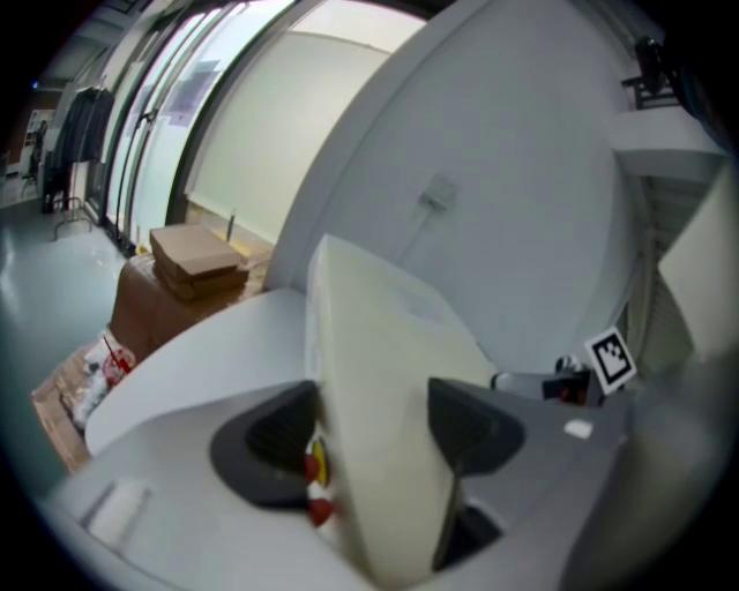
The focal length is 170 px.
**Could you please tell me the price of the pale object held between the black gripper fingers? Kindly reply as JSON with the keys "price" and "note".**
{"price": null, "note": "The price cannot be determined from the photo."}

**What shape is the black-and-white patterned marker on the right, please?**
Square

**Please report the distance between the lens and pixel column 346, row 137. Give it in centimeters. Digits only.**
39.7

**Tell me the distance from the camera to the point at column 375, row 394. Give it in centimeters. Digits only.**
8.5

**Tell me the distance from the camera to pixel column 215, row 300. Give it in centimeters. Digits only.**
37.6

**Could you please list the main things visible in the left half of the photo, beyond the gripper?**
Cardboard boxes, hanging dark clothes, glass doors, white surface

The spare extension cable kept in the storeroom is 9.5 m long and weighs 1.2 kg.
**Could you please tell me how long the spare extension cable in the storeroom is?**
9.5 m

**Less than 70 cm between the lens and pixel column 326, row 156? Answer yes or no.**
yes

